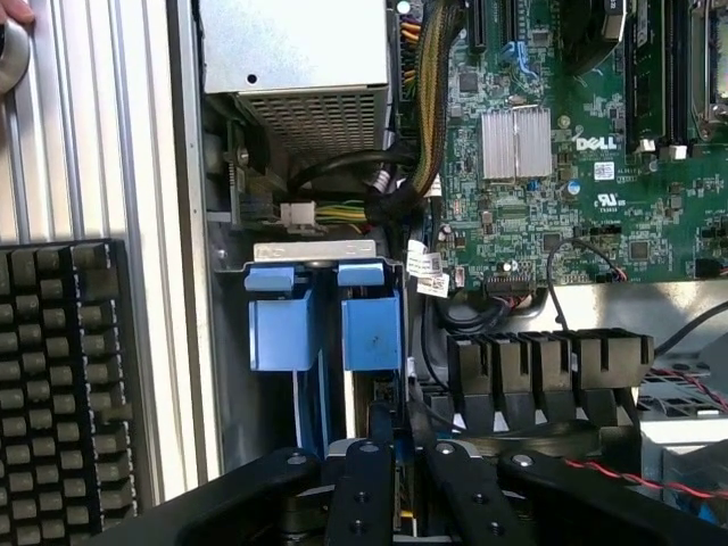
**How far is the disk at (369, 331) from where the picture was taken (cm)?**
roughly 16.6 cm

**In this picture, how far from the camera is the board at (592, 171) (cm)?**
roughly 29.4 cm

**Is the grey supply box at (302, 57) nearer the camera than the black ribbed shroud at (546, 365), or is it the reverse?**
the grey supply box

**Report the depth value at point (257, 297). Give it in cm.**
roughly 17.2 cm

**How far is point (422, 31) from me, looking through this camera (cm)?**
roughly 21.2 cm

